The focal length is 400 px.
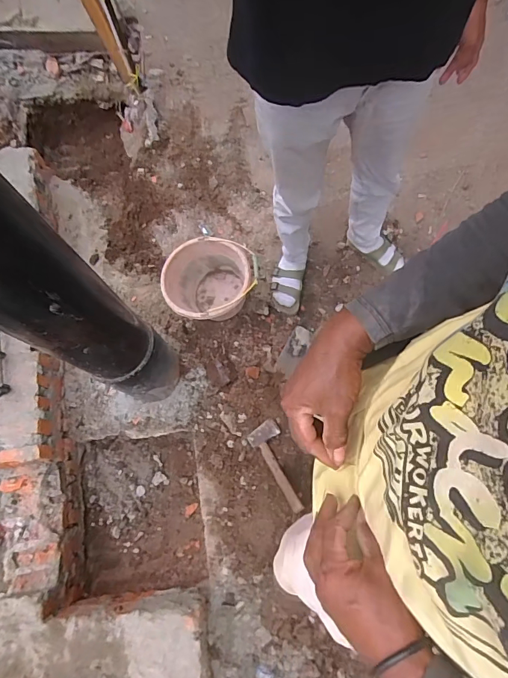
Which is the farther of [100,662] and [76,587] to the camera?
[76,587]

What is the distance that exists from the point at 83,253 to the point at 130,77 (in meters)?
0.773

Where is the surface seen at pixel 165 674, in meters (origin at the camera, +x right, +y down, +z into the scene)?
(-0.211, 0.801, 0.959)

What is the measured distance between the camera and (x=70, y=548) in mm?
1179

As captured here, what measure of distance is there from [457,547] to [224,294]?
1239 millimetres

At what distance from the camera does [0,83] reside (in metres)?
1.622

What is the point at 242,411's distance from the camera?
1270 mm

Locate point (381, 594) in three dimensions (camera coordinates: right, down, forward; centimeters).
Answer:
(10.0, 20.0, 31.5)

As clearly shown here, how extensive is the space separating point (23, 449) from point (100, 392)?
0.290 meters

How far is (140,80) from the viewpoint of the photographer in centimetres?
169.2

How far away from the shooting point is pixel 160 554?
129.2cm

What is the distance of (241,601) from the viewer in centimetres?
113.3

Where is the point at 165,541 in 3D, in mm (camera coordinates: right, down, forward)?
(-289, 660, 1307)

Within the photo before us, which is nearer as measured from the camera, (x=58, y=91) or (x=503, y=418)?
(x=503, y=418)

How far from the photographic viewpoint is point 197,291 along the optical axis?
1.403 metres

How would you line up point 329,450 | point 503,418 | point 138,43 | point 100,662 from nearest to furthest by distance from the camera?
1. point 503,418
2. point 329,450
3. point 100,662
4. point 138,43

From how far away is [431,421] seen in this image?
250 millimetres

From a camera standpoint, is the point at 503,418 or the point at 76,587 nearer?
the point at 503,418

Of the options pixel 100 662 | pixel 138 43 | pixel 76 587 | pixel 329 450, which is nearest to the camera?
pixel 329 450

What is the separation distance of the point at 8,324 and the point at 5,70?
156.5 centimetres

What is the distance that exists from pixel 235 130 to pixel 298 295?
0.789m

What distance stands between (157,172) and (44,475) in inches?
44.28

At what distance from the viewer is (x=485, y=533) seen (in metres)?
0.188
